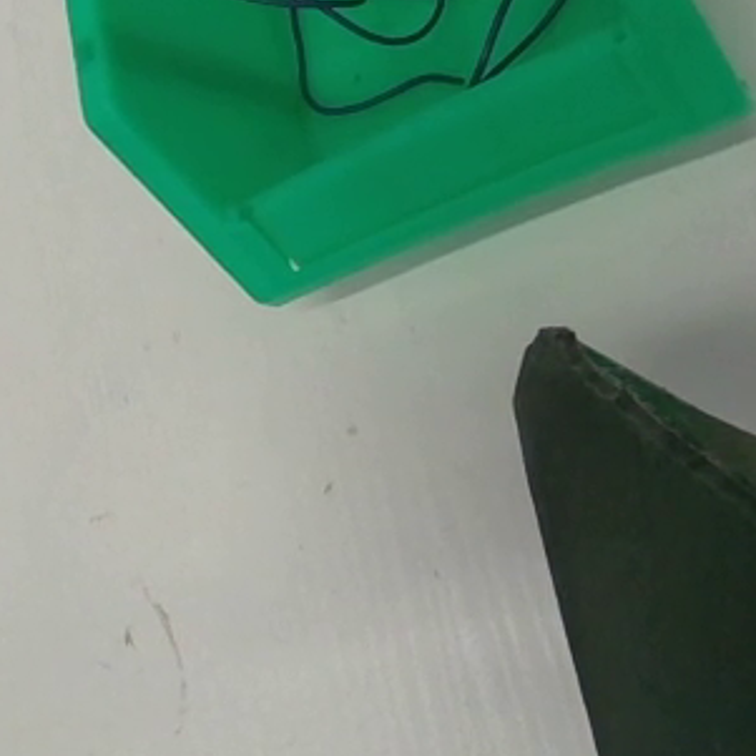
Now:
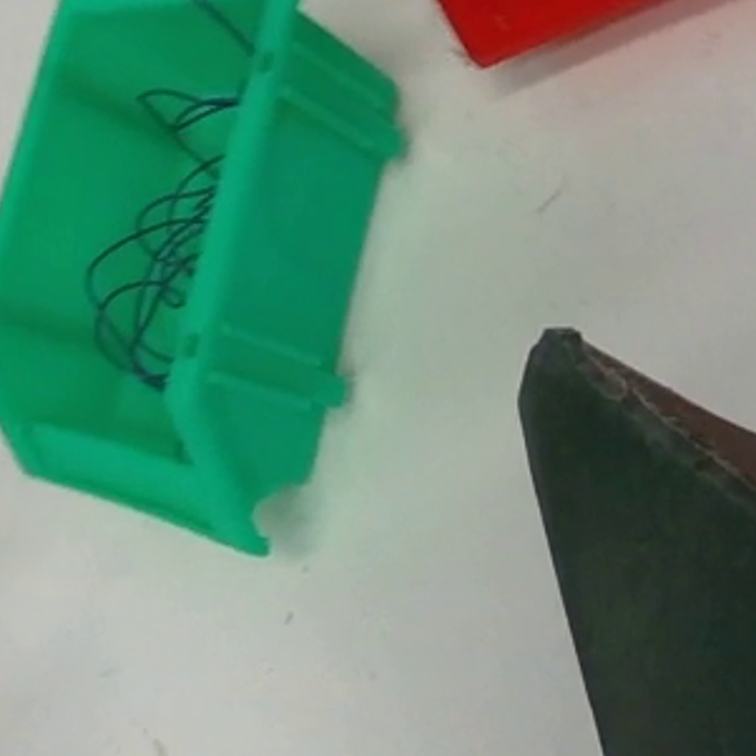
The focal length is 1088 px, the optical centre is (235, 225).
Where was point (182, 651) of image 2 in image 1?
[191, 507]
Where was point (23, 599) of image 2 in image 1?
[2, 416]
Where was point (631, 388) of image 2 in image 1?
on the gripper
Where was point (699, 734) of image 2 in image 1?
on the gripper
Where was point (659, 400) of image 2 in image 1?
on the gripper
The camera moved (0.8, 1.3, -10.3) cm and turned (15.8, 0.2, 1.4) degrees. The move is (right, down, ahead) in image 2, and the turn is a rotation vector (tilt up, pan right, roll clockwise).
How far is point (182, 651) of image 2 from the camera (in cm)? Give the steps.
Same point in image 1: (191, 507)
Lens distortion: small
Corrected for the turn = (191, 507) rotated by (-15.8, -0.2, -1.4) degrees = (193, 863)
Shift in y = 863 - 651 = 212 px
Pixels from centre = 863 - 225 = 638 px
Depth = (focal length * move down - pixels from centre * move ahead) / shift = (1088 * 1.3 - 638 * (-10.3)) / 212 = (1414.4 - (-6571.4)) / 212 = 7985.8 / 212 = 37.7 cm
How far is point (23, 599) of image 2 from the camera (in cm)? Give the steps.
Same point in image 1: (2, 416)
Lens distortion: small
Corrected for the turn = (2, 416) rotated by (-15.8, -0.2, -1.4) degrees = (-15, 757)
Shift in y = 757 - 599 = 158 px
Pixels from centre = 757 - 225 = 532 px
Depth = (focal length * move down - pixels from centre * move ahead) / shift = (1088 * 1.3 - 532 * (-10.3)) / 158 = (1414.4 - (-5479.6)) / 158 = 6894 / 158 = 43.6 cm
